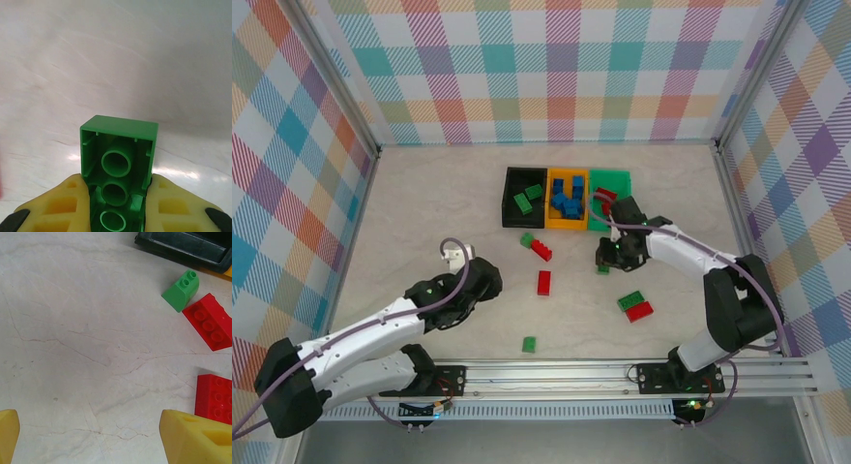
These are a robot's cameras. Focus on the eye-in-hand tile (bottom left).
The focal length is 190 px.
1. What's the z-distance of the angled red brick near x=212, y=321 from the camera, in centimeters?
21.5cm
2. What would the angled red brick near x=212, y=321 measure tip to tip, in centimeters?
6.4cm
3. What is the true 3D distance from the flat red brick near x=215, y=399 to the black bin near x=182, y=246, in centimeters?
17.5cm
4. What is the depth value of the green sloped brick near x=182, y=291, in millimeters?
213mm
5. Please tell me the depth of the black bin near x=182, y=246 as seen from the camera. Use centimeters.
22.0cm
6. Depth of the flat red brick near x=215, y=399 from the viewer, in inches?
7.7in
